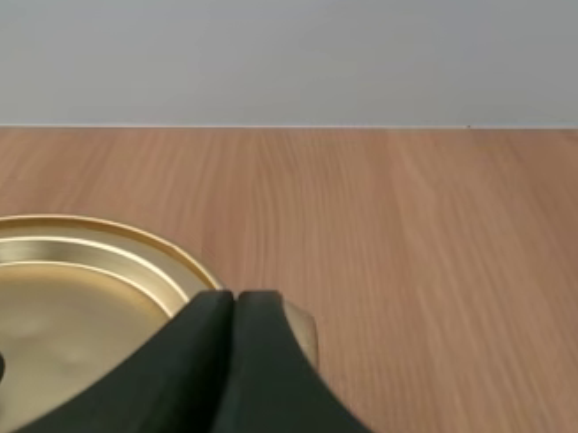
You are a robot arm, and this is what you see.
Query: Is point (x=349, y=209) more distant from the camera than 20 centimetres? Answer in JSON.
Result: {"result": true}
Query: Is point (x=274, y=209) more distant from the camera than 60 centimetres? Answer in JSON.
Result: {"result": false}
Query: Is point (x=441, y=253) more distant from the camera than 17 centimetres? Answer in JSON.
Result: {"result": true}
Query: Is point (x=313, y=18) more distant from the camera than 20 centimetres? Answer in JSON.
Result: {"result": true}
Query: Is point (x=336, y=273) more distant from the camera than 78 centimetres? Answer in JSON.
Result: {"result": false}
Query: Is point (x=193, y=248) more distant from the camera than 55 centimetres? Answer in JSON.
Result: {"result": false}
